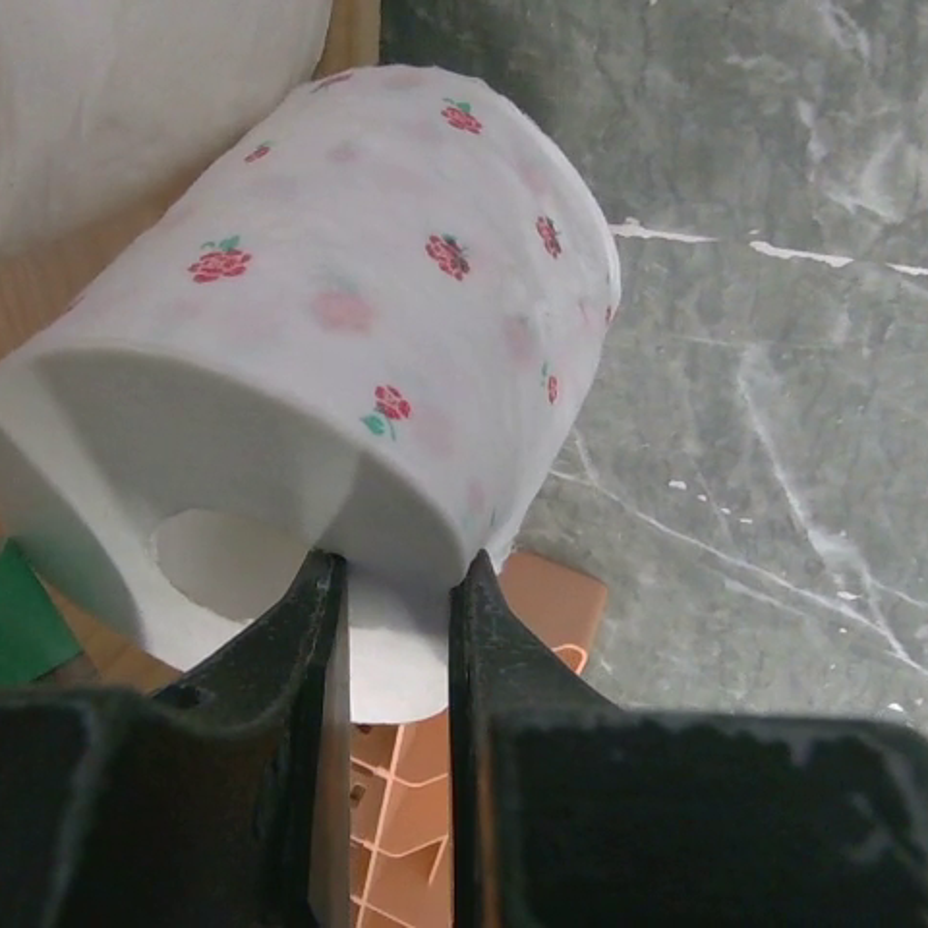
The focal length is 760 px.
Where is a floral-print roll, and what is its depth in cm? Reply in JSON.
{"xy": [350, 368], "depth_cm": 11.2}
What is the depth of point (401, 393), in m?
0.116
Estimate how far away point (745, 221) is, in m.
0.241
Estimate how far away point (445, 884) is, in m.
0.469
